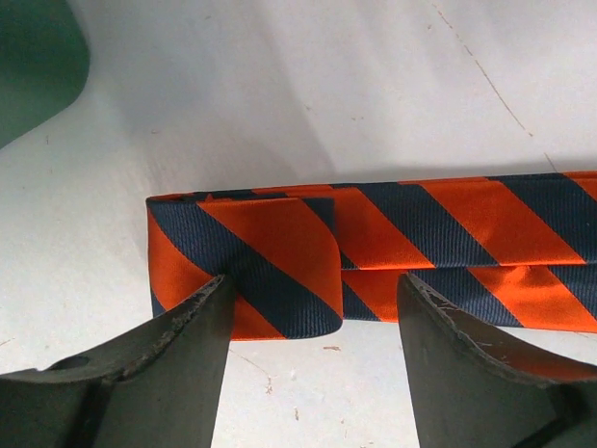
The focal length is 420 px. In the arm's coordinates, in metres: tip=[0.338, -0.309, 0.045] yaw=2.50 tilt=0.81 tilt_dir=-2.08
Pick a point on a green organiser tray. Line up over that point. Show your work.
Green organiser tray: pixel (0, 55)
Where the gripper would land: (315, 281)
Error right in the image ~ -0.108 m
Error up in the image ~ 0.079 m
Image right, in the arm's axes = (cos(yaw), sin(yaw)) = (cos(2.50), sin(2.50)) = (-0.801, 0.598)
Image up, in the arm's axes = (-sin(yaw), cos(yaw)) = (-0.598, -0.801)
Move = error right * image right + error up * image up = -0.108 * (-0.801, 0.598) + 0.079 * (-0.598, -0.801) = (0.039, -0.128) m
New position = tip + move = (0.338, -0.309) + (0.039, -0.128) = (0.377, -0.437) m
Length of the move = sqrt(0.039**2 + (-0.128)**2) = 0.134 m
Lined up to begin with (within 0.02 m)? 0.134 >= 0.02, so no
